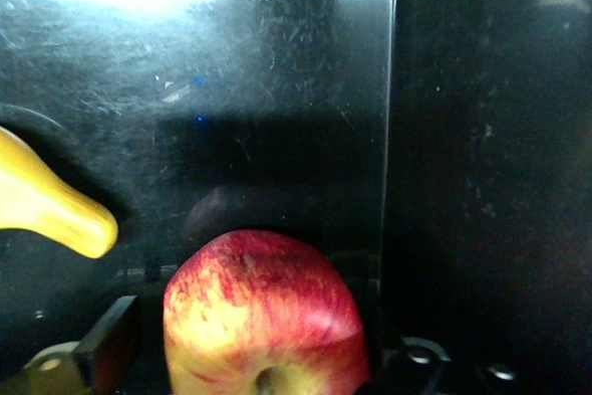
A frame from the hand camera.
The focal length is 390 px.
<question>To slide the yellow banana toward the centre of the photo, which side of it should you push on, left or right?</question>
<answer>left</answer>
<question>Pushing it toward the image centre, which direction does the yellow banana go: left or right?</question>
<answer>right</answer>
